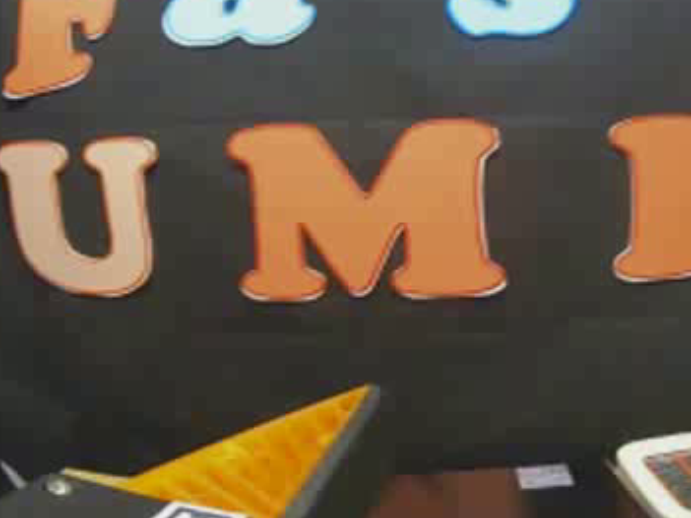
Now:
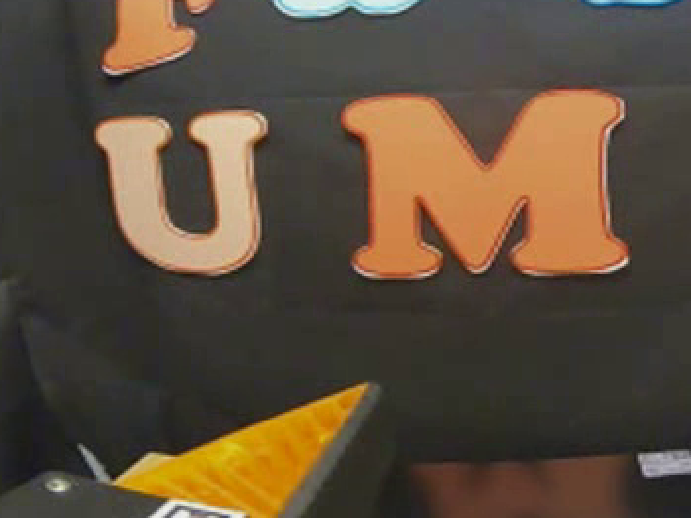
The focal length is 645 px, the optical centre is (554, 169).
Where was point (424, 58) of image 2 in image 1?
[306, 87]
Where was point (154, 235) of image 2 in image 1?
[54, 257]
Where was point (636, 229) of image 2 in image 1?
[512, 254]
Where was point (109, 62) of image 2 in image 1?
[9, 86]
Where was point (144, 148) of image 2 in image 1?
[42, 172]
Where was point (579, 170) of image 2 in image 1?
[456, 197]
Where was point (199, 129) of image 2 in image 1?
[94, 154]
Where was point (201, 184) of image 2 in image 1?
[97, 208]
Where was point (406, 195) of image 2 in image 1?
[289, 221]
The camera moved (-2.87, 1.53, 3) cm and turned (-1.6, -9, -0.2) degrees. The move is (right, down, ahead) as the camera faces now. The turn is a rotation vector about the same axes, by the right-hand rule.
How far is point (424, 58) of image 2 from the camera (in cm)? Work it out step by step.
Match in image 1: (306, 87)
Lens distortion: too large to triangulate
Estimated depth ≈ 80.6 cm
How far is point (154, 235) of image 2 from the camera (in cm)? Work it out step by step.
Match in image 1: (54, 257)
Lens distortion: too large to triangulate
Estimated depth ≈ 78.9 cm
